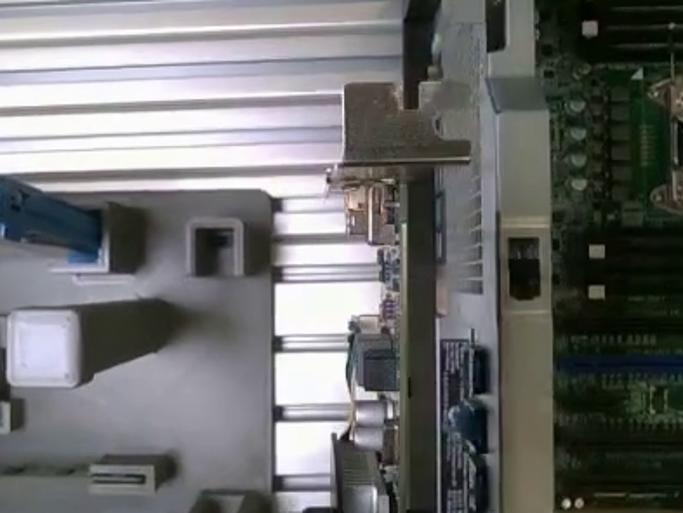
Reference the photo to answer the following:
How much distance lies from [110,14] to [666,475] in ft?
1.321

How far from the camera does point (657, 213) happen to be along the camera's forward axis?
0.369m

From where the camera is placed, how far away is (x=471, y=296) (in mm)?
267

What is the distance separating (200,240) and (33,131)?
13.3 cm

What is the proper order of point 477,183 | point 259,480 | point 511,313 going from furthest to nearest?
1. point 259,480
2. point 477,183
3. point 511,313

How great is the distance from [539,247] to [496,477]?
75 mm

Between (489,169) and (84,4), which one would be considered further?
(84,4)

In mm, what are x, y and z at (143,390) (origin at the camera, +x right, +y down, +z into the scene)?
(-112, 76, 383)

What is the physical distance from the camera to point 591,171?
0.368 metres

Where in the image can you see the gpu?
[390,364]

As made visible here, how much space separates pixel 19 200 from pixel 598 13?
0.989 ft

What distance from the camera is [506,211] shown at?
0.218 m

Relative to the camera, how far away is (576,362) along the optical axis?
367mm

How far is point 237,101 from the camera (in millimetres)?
396

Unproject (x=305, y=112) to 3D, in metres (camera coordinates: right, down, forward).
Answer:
(-0.021, -0.083, 0.396)

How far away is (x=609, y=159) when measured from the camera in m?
0.368

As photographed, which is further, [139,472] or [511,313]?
[139,472]

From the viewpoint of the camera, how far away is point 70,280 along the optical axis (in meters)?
0.385
